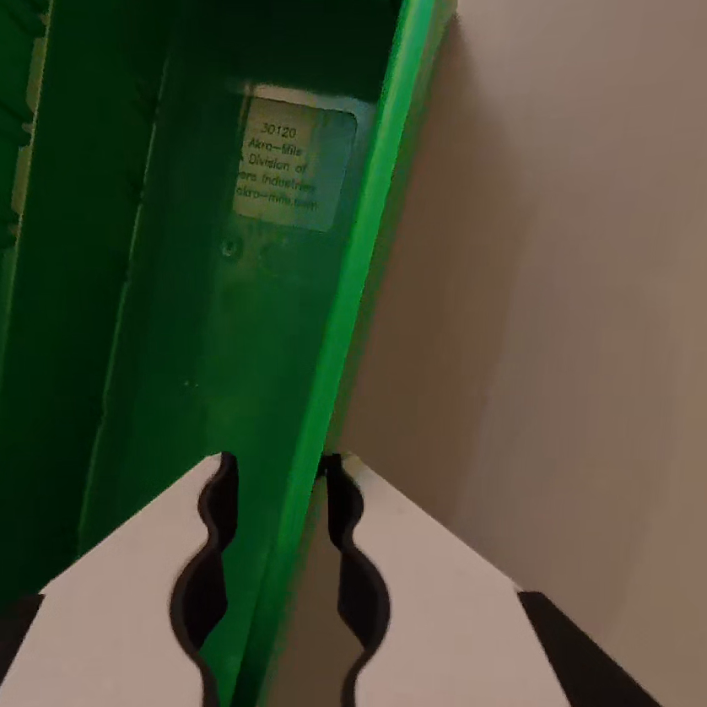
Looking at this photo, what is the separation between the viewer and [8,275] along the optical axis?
0.550ft

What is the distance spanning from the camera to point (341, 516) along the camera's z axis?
0.404 feet

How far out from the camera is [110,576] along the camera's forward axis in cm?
8.9

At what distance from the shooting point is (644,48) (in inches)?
8.06

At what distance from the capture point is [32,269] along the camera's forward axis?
0.175 m

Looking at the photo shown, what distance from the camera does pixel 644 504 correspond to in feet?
0.634

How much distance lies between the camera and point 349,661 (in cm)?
20.1

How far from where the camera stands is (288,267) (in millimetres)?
208

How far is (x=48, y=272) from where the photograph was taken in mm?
181

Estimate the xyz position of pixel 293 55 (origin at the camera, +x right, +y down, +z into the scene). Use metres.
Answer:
(-0.019, -0.077, 0.213)
